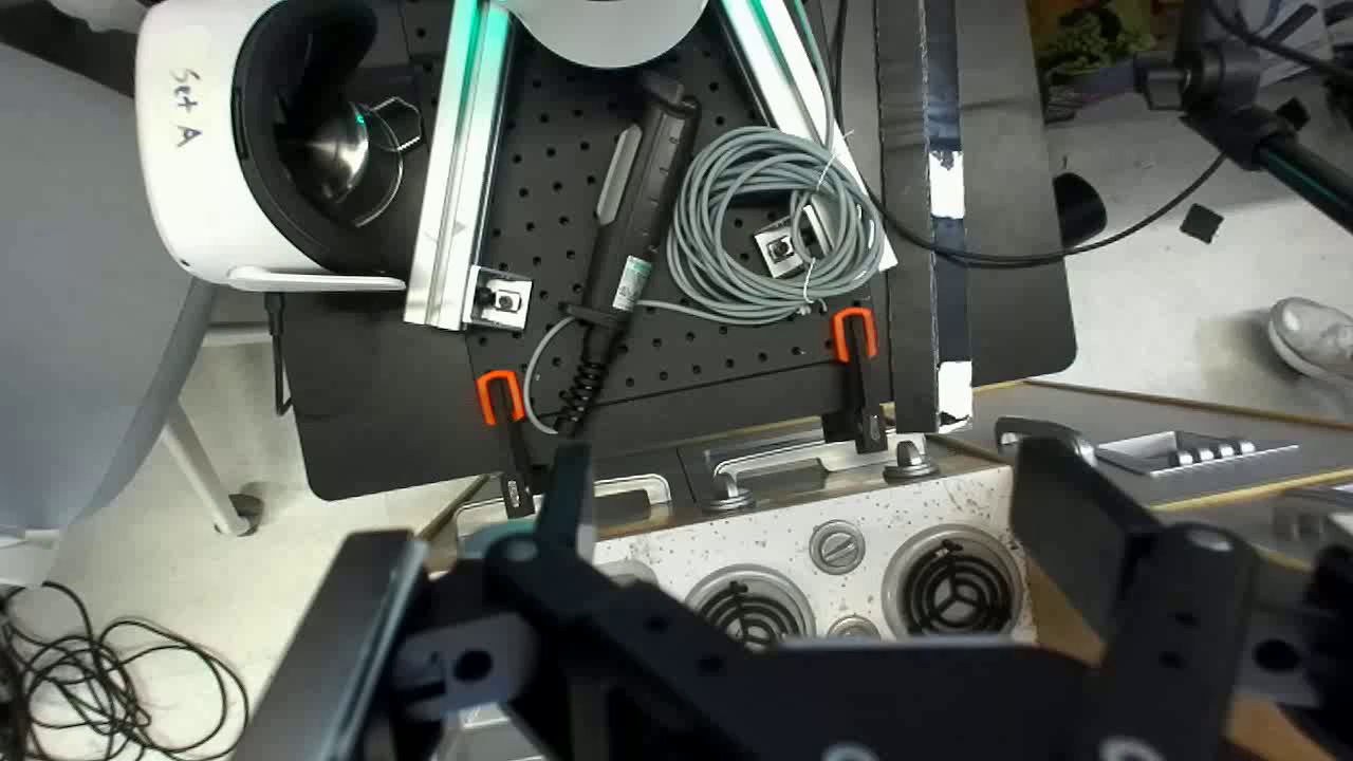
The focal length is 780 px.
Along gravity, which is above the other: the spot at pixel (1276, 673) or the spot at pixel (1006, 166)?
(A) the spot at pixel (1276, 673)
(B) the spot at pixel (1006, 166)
A
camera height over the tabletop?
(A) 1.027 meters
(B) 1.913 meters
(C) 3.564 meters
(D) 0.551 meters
D
